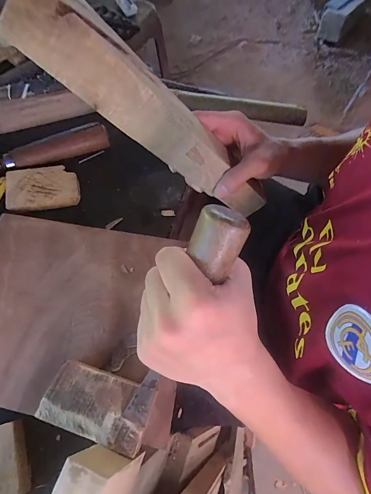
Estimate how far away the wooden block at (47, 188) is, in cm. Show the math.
Opposite edges: (5, 193), (79, 185)
Real size ≈ 10.3 cm
Size in the image = √((79 - 5)² + (193 - 185)²) = 74 px
Focal length ≈ 290 px
Depth = focal length · real size / size in the image = 290 · 10.3 / 74 = 40.4 cm
